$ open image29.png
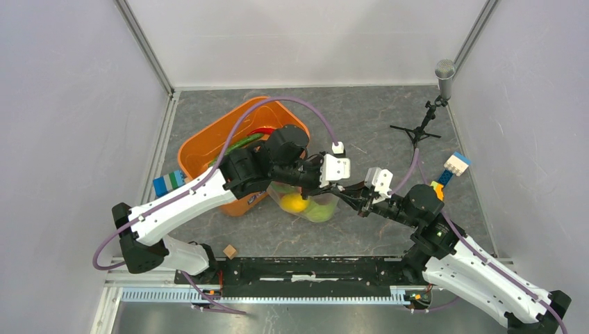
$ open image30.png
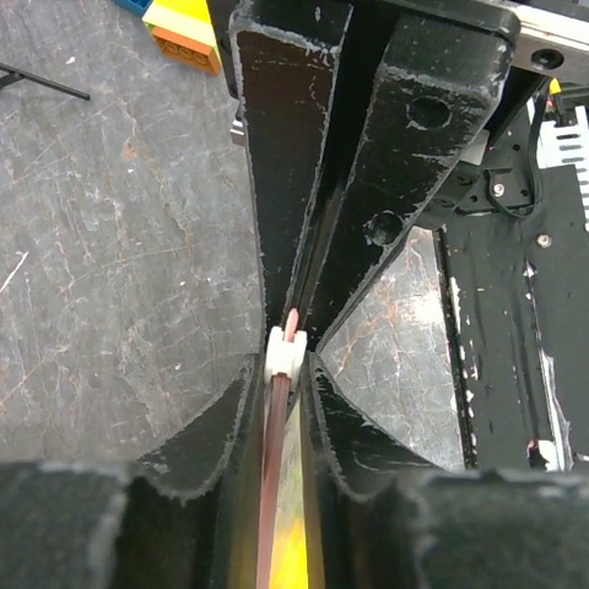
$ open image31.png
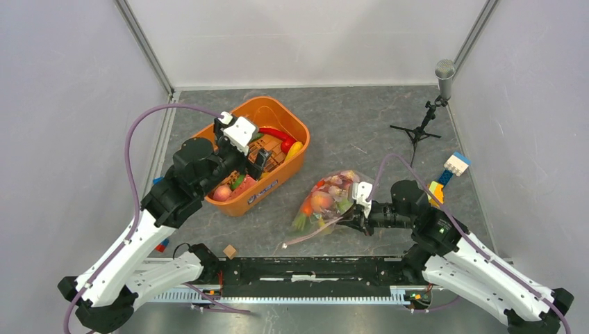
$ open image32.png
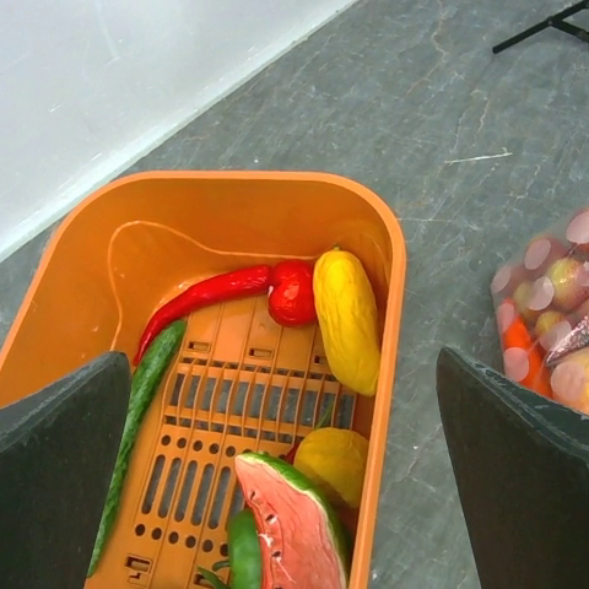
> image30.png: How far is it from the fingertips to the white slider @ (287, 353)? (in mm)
7
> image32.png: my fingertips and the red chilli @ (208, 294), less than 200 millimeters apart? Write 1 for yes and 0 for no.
0
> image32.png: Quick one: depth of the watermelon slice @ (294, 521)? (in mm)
336
